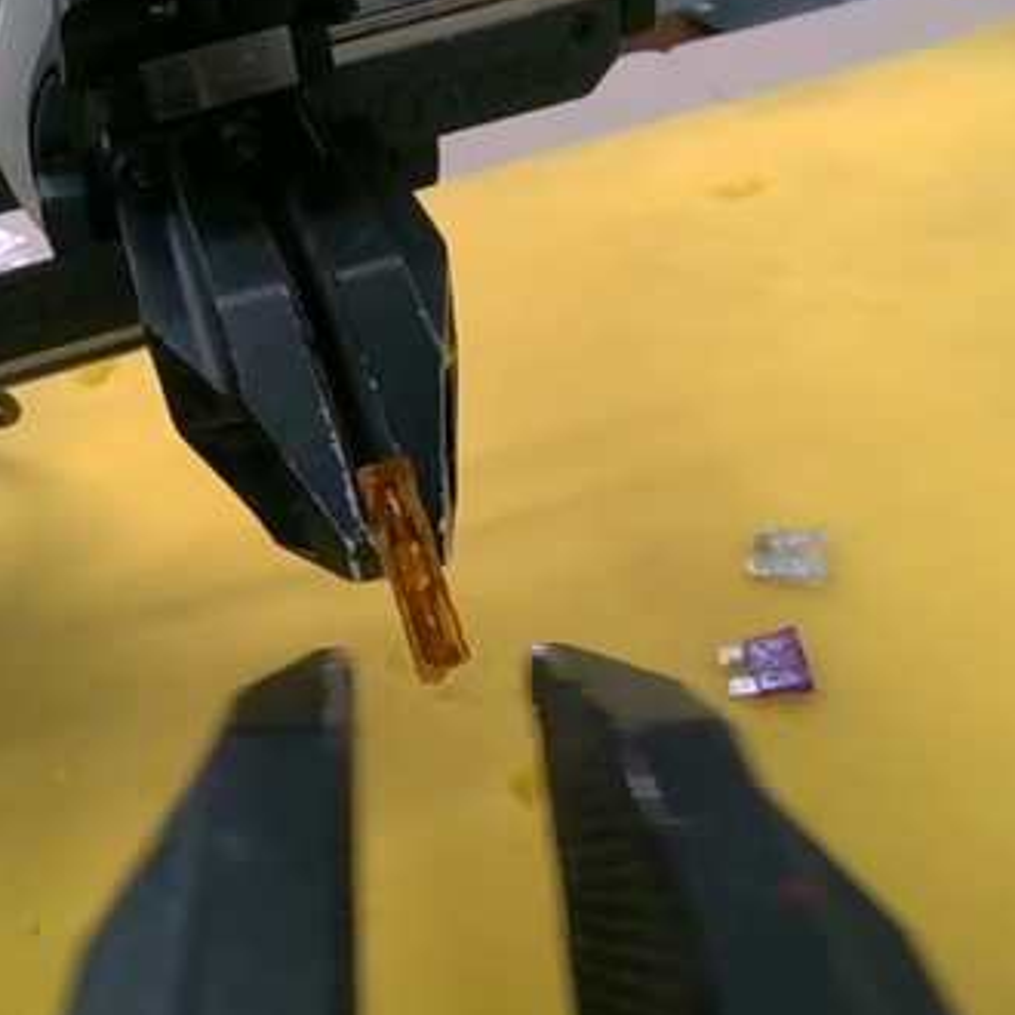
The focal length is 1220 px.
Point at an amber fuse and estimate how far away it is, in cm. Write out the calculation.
Pixel: (410, 564)
Edge pixels: (379, 462), (446, 676)
Size in pixels = √((446 − 379)² + (676 − 462)²) = 224 px
Physical size ≈ 2.1 cm
Depth = focal length × physical size ÷ size in pixels = 1220 × 2.1 ÷ 224 = 11.4 cm
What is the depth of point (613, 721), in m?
0.082
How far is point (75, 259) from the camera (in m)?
0.162
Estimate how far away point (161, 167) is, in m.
0.149
